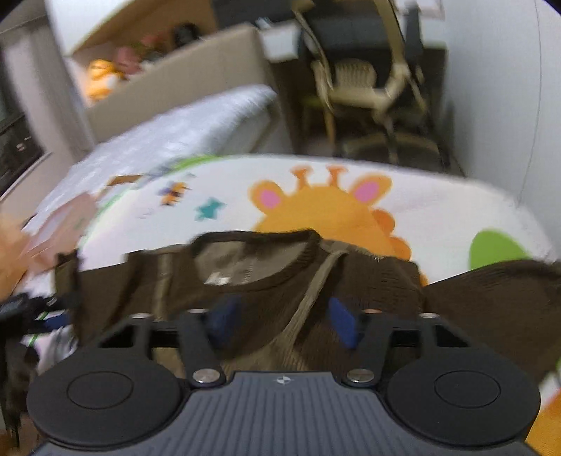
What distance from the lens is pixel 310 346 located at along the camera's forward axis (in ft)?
0.566

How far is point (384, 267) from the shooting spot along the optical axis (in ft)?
0.642

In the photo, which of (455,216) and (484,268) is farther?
(455,216)

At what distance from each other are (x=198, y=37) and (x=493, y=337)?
81.64 inches

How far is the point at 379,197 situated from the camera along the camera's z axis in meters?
0.276

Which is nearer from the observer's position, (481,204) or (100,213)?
(481,204)

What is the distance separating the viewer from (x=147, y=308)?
0.241m

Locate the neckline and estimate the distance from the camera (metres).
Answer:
[252, 256], 0.249 metres

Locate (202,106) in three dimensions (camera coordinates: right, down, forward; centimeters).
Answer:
(-37.8, -62.0, 107.0)

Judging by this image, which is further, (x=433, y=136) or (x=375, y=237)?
(x=433, y=136)

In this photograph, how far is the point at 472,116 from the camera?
81.3 centimetres

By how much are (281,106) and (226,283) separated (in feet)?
4.170

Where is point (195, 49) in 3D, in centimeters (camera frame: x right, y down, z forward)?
(-45.1, -96.8, 103.0)

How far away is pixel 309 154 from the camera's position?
1.519m

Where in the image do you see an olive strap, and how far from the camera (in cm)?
(316, 284), 20.3 cm

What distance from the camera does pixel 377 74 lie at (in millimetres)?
824

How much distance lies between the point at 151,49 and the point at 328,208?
67.92 inches

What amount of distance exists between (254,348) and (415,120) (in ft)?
3.521

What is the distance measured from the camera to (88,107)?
4.664ft
